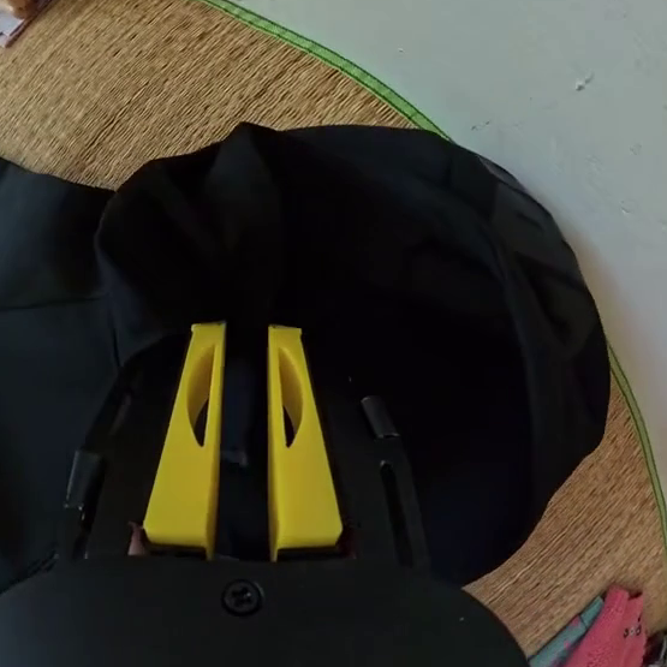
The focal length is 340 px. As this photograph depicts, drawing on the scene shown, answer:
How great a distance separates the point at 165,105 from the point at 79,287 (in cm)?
14.8

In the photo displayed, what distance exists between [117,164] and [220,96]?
89 mm

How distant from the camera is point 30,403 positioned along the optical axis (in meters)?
0.166

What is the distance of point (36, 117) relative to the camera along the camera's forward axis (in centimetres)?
18.1

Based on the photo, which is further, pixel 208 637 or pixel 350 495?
pixel 350 495

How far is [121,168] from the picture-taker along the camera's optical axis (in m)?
0.190

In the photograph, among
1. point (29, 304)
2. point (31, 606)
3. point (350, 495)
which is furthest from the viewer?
point (29, 304)

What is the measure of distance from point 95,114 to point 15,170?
8.6 cm

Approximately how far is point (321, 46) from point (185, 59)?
103 mm

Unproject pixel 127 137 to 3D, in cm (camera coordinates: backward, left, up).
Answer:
(-19.0, 14.0, 14.6)

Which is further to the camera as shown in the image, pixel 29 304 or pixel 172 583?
pixel 29 304

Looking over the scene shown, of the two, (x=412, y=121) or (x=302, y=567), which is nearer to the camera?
(x=302, y=567)

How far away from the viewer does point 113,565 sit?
0.129 feet

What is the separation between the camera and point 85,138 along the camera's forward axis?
186 millimetres

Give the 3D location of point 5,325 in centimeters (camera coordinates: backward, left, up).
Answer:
(-16.5, 23.2, 0.7)

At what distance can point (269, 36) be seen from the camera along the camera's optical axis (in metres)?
0.196

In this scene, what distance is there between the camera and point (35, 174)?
0.173m

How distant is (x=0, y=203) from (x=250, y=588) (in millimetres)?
312

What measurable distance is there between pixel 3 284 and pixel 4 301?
0.013 metres

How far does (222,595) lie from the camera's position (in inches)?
1.64

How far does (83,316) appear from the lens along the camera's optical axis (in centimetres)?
18.3

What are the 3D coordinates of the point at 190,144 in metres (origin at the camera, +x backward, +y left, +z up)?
(-0.194, 0.090, 0.130)

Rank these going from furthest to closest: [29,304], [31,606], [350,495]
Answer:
[29,304] → [350,495] → [31,606]
